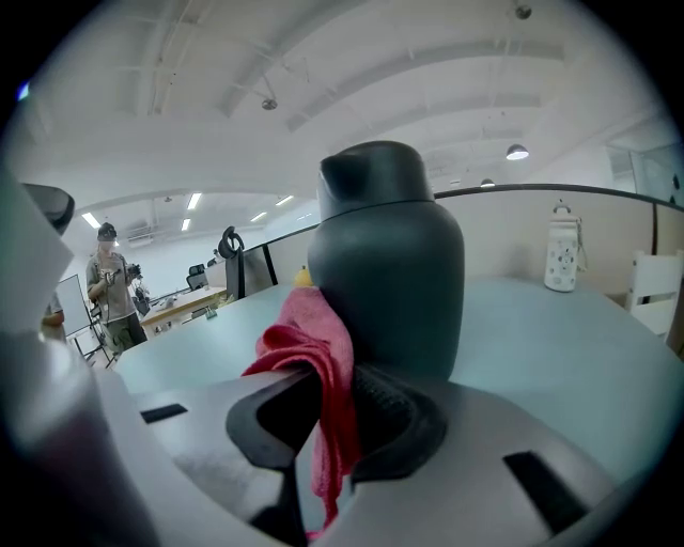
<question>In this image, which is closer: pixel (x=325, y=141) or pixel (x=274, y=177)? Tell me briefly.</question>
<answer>Pixel (x=274, y=177) is the nearer one.</answer>
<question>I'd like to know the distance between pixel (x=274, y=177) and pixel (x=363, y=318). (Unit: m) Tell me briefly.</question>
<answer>Close to 3.46 m.</answer>
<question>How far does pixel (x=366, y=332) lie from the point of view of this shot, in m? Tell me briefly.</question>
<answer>Looks like 0.10 m.</answer>
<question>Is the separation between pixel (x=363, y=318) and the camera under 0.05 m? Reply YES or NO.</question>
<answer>NO</answer>
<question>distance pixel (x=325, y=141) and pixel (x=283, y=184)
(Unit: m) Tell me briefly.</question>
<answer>It comes to 1.82 m.</answer>
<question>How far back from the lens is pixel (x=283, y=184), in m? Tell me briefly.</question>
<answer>I'd say 2.84 m.</answer>
